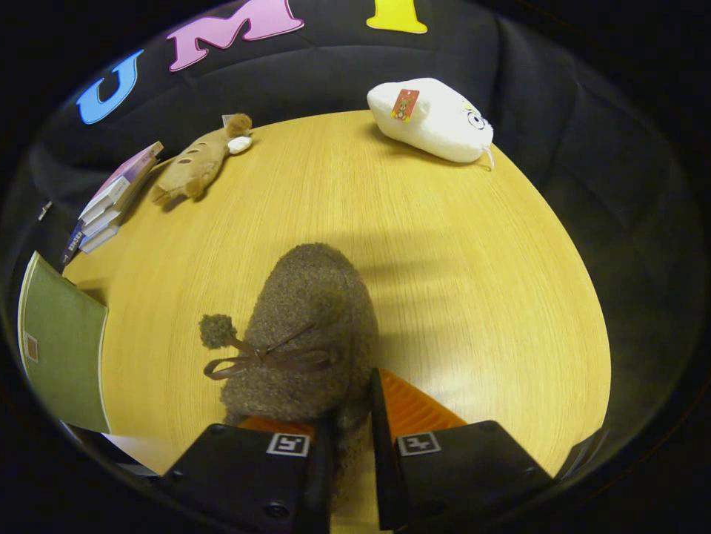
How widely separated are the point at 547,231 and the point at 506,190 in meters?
0.09

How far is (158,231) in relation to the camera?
29.6 cm

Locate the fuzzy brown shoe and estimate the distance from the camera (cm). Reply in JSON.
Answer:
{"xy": [308, 337], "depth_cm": 11.7}

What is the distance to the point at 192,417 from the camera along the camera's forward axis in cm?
14.1

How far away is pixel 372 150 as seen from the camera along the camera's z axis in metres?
0.34

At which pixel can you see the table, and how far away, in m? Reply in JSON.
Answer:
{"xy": [467, 259], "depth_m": 0.210}

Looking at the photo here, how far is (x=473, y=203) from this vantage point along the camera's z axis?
0.25 meters

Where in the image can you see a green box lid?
(60, 348)

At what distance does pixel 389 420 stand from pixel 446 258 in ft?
0.56

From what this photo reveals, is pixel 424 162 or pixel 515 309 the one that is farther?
pixel 424 162

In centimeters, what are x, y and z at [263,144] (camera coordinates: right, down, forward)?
(-18.6, -28.7, 40.9)

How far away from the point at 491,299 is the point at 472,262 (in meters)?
0.04

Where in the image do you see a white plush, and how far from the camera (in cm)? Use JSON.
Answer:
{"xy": [434, 119], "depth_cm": 23.4}

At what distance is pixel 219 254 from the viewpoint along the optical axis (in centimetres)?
24.8

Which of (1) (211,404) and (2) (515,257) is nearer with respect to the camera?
(1) (211,404)

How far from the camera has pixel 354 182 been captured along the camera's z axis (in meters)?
0.29

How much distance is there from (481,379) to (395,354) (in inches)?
2.82

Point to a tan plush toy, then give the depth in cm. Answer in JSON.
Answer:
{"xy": [197, 163], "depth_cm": 30.0}

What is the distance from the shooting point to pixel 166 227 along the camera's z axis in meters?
0.30

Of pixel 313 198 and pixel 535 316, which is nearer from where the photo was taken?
pixel 535 316

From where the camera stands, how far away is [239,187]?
32.2 cm

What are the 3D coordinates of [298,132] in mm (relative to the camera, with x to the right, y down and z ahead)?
(-119, -322, 424)
